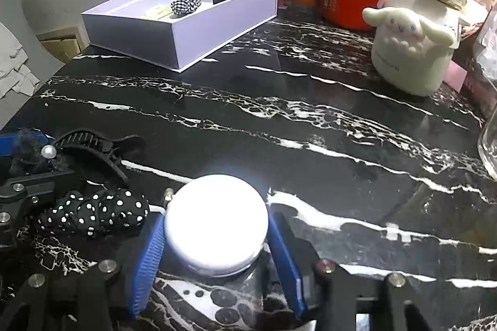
- Suppose the white round jar located at column 217, row 229 were placed in the checked scrunchie located at column 186, row 5's spot. Would it appear larger in the camera image than it does now?
- No
- If someone wrongly assumed the checked scrunchie located at column 186, row 5 and the white round jar located at column 217, row 229 were equally far from the camera, would they overestimate or underestimate how big the checked scrunchie located at column 186, row 5 is compared with the white round jar located at column 217, row 229?
- Underestimate
- Reading the image from its top edge downward, does the checked scrunchie located at column 186, row 5 come after the white round jar located at column 217, row 229?
- No
